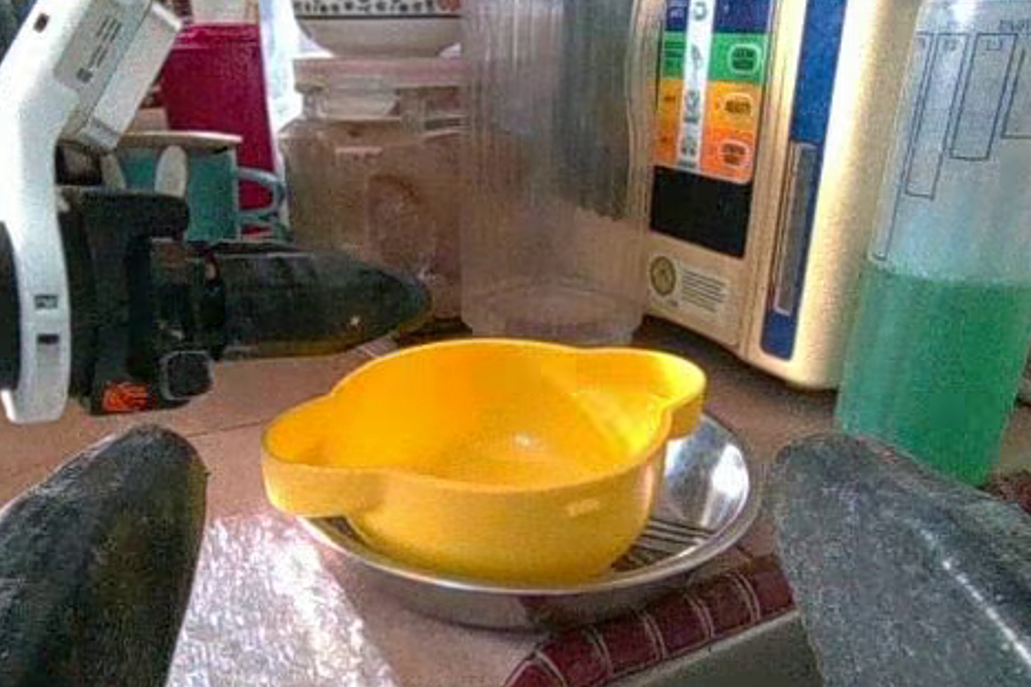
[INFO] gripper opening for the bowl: 12 cm.
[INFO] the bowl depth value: 32 cm.
